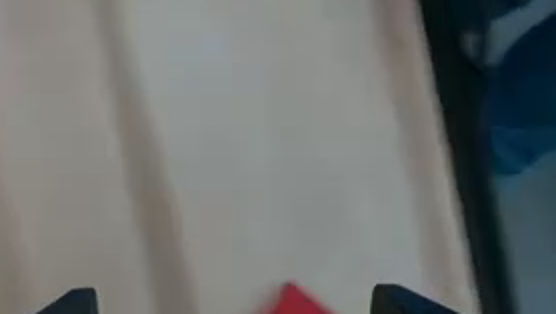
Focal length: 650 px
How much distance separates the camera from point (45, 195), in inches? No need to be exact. 8 in
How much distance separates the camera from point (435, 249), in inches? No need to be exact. 11 in
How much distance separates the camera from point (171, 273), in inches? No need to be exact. 9 in
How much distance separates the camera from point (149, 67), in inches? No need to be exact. 9 in
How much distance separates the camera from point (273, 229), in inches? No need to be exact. 10 in
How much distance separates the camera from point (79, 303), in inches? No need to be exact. 4 in
